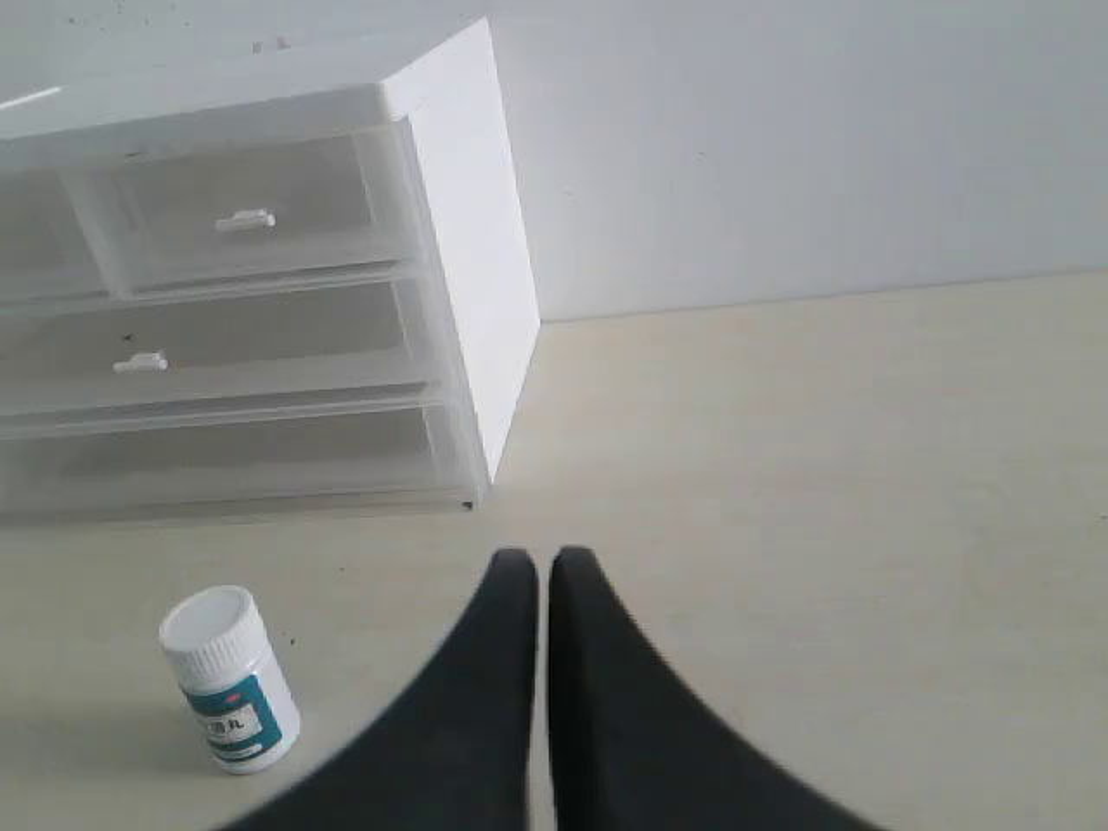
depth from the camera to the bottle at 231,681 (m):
0.33
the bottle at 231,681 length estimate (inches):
3
